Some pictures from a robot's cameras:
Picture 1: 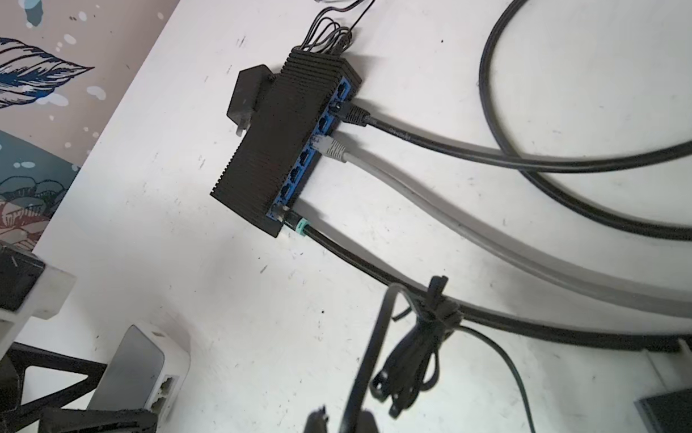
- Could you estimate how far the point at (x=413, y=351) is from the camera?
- 130 mm
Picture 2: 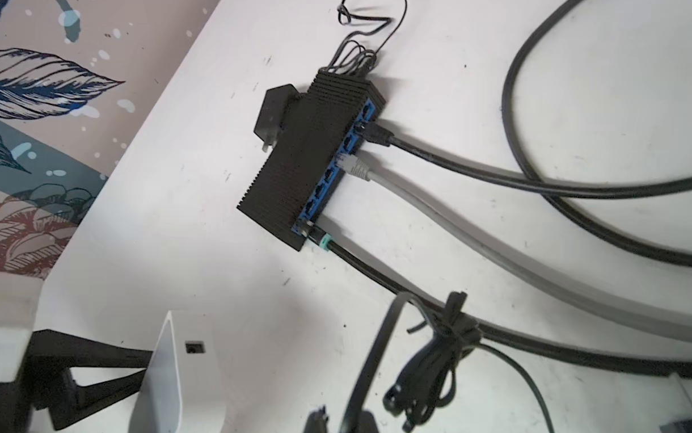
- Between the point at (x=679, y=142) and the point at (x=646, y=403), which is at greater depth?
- the point at (x=679, y=142)
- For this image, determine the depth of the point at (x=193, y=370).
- 200 mm
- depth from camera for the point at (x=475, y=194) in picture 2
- 253 mm
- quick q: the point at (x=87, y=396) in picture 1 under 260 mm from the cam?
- no
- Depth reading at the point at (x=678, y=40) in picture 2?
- 225 mm
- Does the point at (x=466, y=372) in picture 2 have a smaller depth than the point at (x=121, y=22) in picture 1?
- yes
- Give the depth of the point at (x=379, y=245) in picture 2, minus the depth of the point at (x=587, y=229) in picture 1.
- 80 mm
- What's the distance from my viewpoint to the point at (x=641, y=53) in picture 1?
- 214 mm
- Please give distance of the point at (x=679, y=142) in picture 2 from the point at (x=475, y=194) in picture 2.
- 106 mm
